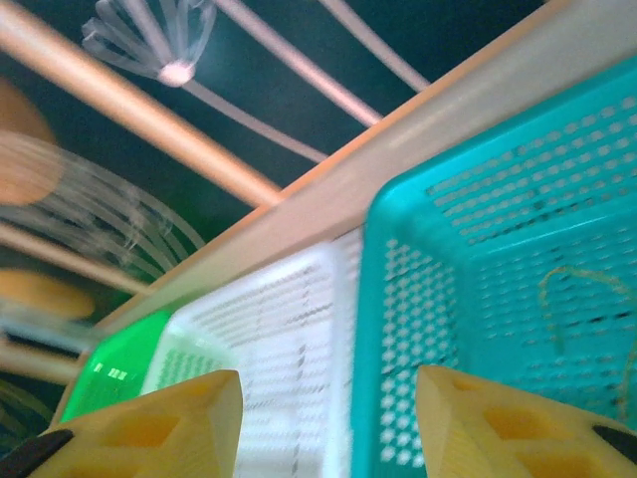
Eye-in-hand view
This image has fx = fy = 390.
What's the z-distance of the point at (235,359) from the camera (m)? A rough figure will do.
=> 0.57
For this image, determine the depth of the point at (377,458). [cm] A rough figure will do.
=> 24
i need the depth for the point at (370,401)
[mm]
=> 256
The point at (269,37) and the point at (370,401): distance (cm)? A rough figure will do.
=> 29
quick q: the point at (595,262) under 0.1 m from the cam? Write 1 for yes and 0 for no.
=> 0
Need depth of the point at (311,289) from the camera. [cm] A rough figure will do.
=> 42
